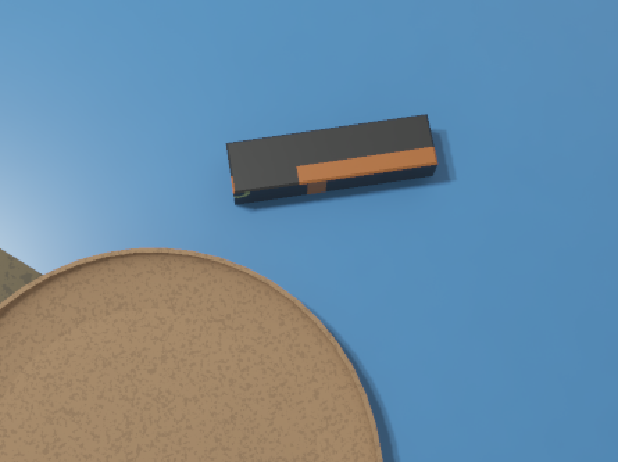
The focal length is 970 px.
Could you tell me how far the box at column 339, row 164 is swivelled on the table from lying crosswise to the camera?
9 degrees
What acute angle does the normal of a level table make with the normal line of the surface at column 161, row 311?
4 degrees
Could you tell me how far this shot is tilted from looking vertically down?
16 degrees
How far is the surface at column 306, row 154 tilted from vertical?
90 degrees
